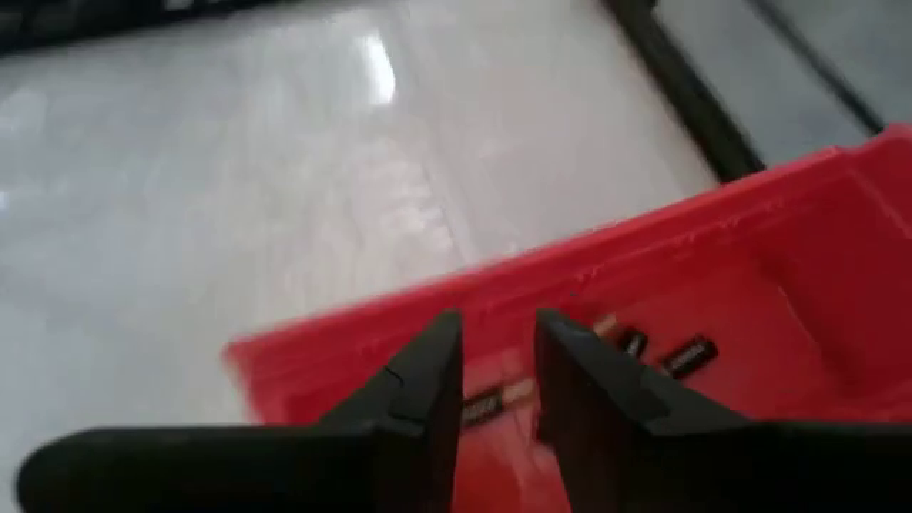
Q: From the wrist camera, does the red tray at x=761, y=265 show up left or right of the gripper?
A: right
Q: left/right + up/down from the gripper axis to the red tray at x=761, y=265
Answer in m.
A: right by 0.17 / down by 0.04
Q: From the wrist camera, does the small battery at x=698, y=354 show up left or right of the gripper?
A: right
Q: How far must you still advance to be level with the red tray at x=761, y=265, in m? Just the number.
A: 0.15
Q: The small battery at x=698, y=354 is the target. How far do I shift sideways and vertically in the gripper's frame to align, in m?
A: right by 0.12 / down by 0.08
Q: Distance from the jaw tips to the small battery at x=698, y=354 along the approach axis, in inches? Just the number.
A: 4
